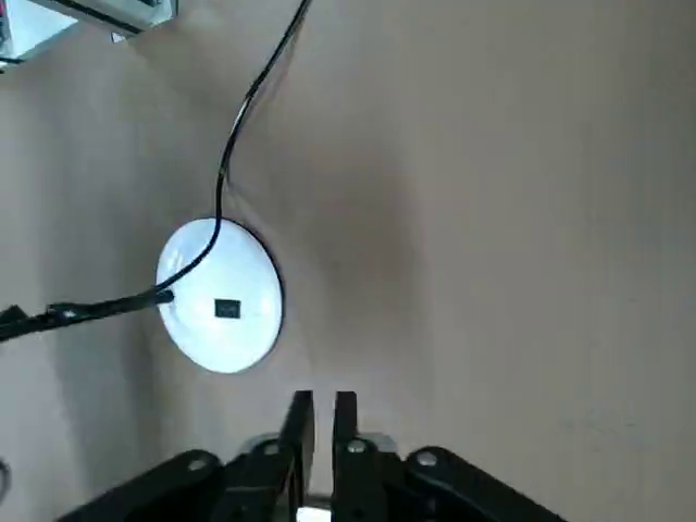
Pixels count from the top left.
Estimate the distance from the camera to the spot at (89, 227). Round it.
18 inches

distance from camera to the spot at (661, 131)? Round it.
9 inches

From where this photo was taken, how far away is the spot at (524, 348)? Round it.
11 inches

If I'm looking through this camera, how far away is the spot at (239, 334)? Round it.
14 inches

Camera-to-spot at (451, 397) range? Round it.
12 inches

How much more distant from the viewpoint is the spot at (52, 252) than the spot at (160, 485)? Round it.
15 inches

Any idea how far the spot at (524, 348) is from the spot at (160, 485)? Round it.
9 inches

